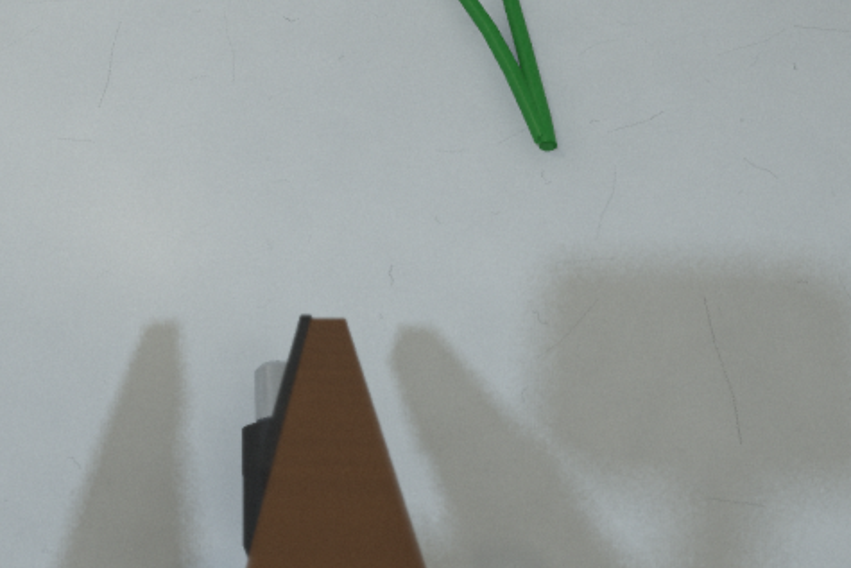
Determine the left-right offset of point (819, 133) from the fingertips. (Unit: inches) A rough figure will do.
About 6 in right.

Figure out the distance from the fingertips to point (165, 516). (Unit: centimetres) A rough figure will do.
approx 6 cm

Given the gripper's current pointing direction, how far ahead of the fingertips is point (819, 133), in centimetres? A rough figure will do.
Roughly 8 cm ahead of the tips.

